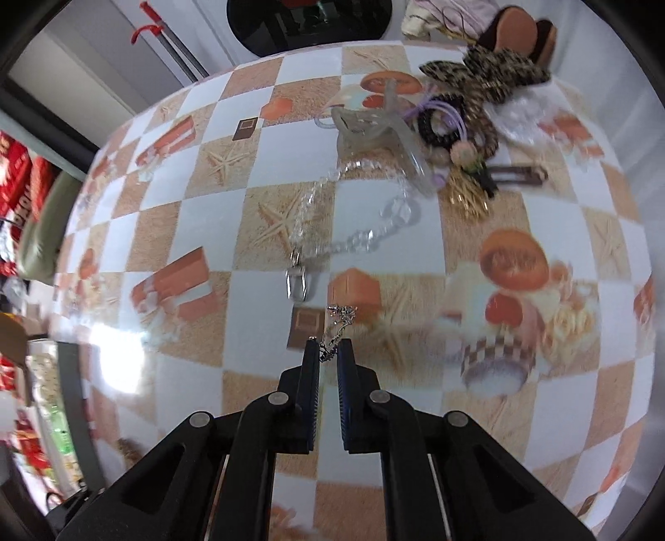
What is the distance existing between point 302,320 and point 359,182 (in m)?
0.094

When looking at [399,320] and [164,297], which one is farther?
[164,297]

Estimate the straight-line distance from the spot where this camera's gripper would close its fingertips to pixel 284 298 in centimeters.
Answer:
4.4

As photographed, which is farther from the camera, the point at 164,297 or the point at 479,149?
the point at 164,297

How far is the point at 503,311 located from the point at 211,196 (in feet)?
0.718

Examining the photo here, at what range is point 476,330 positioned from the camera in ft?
0.405

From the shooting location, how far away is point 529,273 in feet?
0.399

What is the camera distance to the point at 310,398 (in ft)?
0.250

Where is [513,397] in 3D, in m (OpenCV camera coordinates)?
(0.110, 0.066, 0.110)

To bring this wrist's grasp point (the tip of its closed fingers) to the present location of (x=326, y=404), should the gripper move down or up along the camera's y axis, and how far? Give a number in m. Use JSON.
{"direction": "down", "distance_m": 0.031}

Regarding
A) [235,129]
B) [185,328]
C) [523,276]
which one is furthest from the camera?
[235,129]

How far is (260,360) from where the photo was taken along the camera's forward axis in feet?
0.477

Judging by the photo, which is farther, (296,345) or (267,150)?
(267,150)

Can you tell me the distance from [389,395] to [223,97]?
0.302 meters

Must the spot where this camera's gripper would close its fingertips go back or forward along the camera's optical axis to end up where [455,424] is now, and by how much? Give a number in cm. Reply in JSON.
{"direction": "back", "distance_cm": 7.1}

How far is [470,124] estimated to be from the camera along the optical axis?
0.125 m

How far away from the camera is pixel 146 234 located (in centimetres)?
19.1

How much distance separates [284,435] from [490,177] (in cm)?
18.1

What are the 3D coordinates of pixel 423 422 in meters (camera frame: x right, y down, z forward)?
(0.030, 0.042, 0.066)

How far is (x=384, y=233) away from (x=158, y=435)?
0.230 m

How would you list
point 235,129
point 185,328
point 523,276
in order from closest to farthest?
point 523,276 → point 185,328 → point 235,129

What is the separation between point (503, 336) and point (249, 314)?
153mm

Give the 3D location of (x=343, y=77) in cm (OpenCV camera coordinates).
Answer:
(1.6, -19.0, 17.9)

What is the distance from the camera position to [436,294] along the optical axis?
133mm

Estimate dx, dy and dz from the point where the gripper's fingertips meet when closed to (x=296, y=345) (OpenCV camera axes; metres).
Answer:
(-0.018, -0.001, 0.014)

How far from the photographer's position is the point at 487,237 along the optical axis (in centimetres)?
13.2

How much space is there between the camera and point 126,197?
0.214 meters
